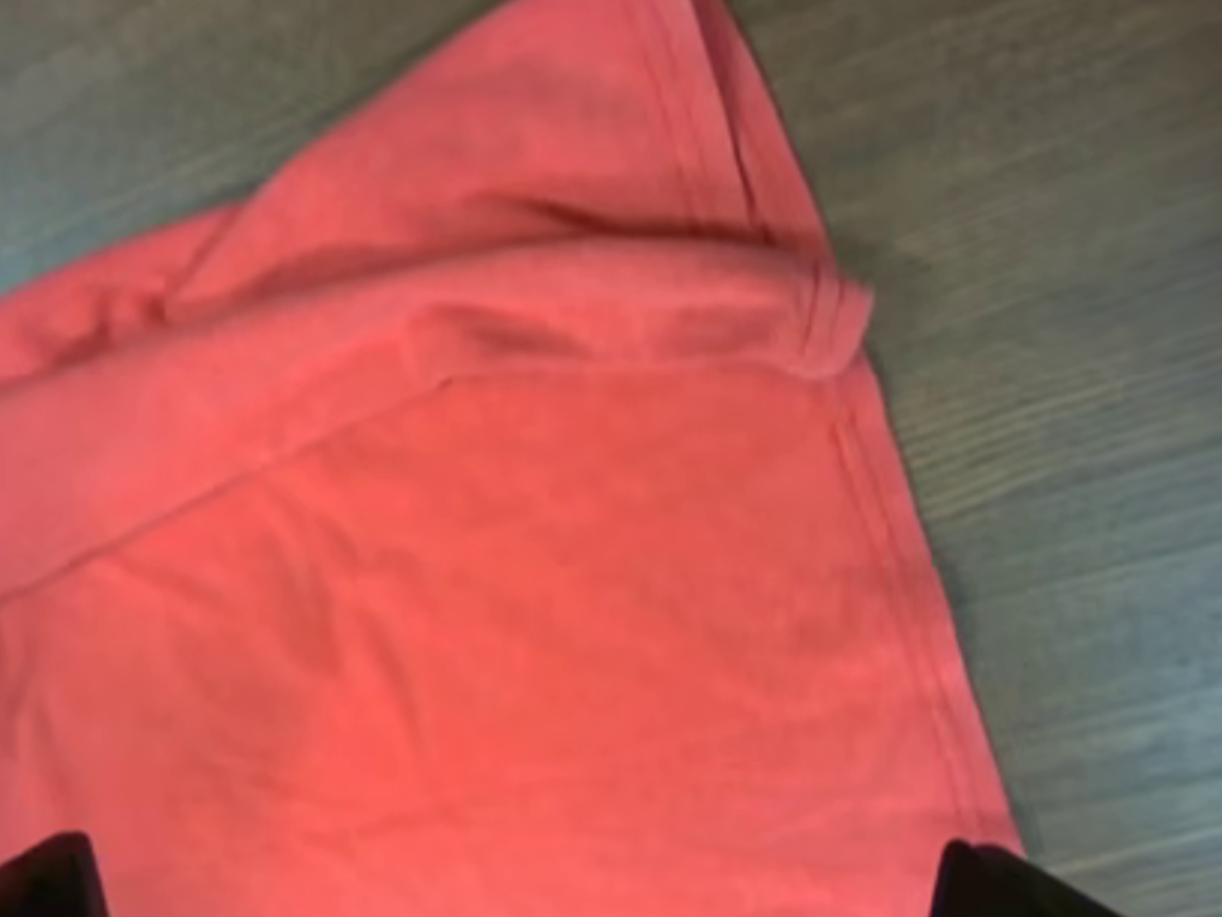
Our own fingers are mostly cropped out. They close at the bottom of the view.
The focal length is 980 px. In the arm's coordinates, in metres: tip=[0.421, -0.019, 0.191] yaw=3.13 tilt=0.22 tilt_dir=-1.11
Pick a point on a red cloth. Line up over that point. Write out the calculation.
Red cloth: pixel (345, 558)
Where the gripper would land: (611, 489)
Gap right in the picture ≈ -0.084 m
Gap up in the picture ≈ -0.025 m
Picture right, in the arm's axes = (cos(yaw), sin(yaw)) = (cos(3.13), sin(3.13)) = (-1.000, 0.012)
Picture up, in the arm's axes = (-sin(yaw), cos(yaw)) = (-0.012, -1.000)
Move = gap right · picture right + gap up · picture up = -0.084 · (-1.000, 0.012) + (-0.025) · (-0.012, -1.000) = (0.084, 0.024) m
New position = tip + move = (0.421, -0.019) + (0.084, 0.024) = (0.505, 0.005) m
Length of the move = √(0.084² + 0.024²) = 0.087 m
Lined up before the move (within 0.02 m)? 0.087 ≥ 0.02, so no
